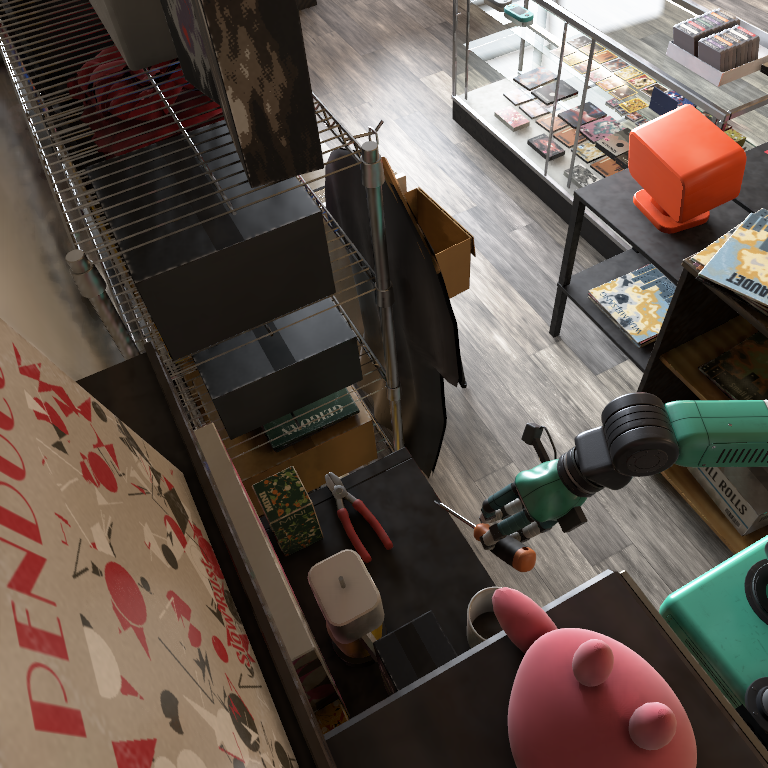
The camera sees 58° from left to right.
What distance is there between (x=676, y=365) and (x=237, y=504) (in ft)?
5.995

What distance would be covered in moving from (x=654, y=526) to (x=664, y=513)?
7.0 centimetres

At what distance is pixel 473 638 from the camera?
0.948 metres

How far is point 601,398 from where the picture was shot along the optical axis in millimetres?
2875

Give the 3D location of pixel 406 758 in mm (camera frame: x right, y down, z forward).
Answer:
(18, 292, 537)

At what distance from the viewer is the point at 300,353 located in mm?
1330

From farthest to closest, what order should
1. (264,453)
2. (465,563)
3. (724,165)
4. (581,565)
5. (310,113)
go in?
(581,565) → (724,165) → (264,453) → (465,563) → (310,113)

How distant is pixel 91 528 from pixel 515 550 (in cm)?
61.5

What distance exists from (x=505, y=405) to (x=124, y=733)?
8.716 ft

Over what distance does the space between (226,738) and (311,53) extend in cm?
502.5

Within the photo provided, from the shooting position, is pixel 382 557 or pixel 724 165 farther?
pixel 724 165

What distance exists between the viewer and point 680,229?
231.1 cm

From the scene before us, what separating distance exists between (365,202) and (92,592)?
1.006 metres

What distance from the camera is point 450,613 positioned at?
40.96 inches

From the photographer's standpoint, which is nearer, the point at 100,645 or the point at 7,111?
the point at 100,645

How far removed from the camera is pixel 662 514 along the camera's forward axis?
100.31 inches

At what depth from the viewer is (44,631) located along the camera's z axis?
0.961 feet

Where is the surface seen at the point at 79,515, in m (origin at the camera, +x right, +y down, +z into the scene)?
(-0.171, 0.074, 0.388)

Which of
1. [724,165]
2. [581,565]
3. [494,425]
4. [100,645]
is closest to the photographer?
[100,645]

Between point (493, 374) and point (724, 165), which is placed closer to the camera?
point (724, 165)

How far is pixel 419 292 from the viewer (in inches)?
47.32

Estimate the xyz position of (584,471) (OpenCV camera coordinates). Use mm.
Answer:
(231, 101, 794)

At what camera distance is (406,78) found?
4.473 metres
